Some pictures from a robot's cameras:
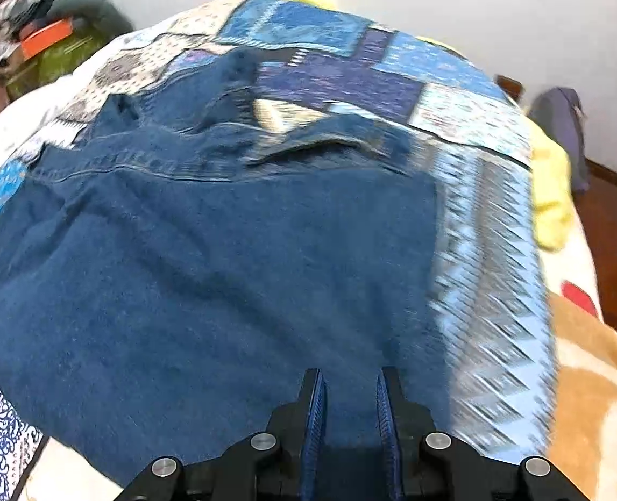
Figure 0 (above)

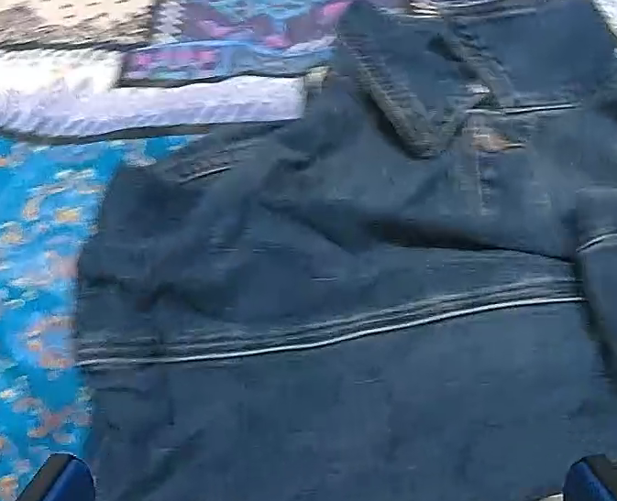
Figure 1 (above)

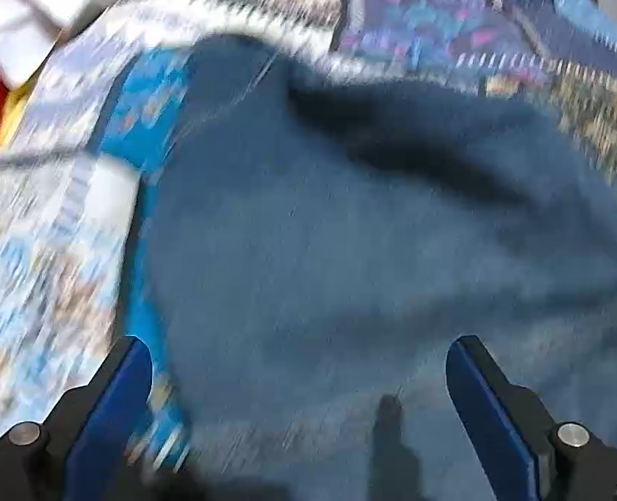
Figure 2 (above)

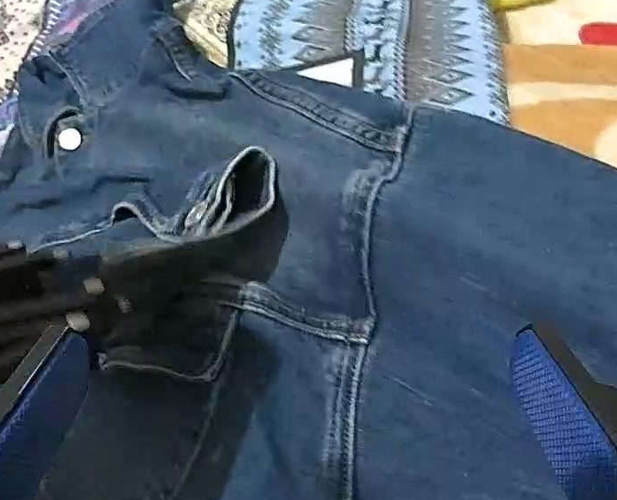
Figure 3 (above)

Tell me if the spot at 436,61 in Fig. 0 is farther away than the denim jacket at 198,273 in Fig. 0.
yes
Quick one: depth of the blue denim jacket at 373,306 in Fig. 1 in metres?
0.278
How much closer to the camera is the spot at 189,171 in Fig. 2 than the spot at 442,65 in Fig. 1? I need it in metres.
0.129
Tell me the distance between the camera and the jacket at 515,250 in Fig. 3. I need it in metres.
0.203
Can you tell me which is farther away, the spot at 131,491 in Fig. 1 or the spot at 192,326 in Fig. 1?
spot at 192,326 in Fig. 1
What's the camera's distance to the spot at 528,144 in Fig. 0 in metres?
0.274
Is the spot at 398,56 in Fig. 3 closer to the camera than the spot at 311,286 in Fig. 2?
no
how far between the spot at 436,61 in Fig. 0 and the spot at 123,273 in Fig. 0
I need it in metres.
0.515
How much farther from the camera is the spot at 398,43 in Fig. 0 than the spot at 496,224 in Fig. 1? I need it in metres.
0.171
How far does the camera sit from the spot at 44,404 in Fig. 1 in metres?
0.248
